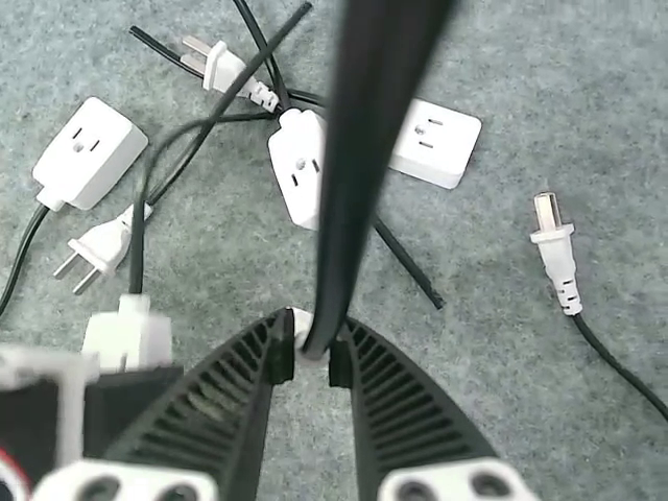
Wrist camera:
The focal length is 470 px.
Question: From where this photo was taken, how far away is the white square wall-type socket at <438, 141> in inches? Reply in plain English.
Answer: From where the picture was taken, the white square wall-type socket at <438, 141> is about 8.4 inches away.

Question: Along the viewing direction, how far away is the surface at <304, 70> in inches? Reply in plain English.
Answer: Measured from the camera, the surface at <304, 70> is 9.8 inches away.

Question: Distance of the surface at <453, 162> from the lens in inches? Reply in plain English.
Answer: The surface at <453, 162> has a depth from the camera of 8.2 inches.

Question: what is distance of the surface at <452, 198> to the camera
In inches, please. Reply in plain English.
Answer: From the viewpoint of this photo, the surface at <452, 198> is 8.9 inches away.

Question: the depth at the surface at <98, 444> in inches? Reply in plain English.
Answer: The image puts the surface at <98, 444> at a depth of 5.0 inches.

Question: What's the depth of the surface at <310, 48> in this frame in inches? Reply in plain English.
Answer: The image puts the surface at <310, 48> at a depth of 9.9 inches.

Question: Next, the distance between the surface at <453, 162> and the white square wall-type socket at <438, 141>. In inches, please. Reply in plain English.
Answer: The distance separating the surface at <453, 162> and the white square wall-type socket at <438, 141> is roughly 0.5 inches.

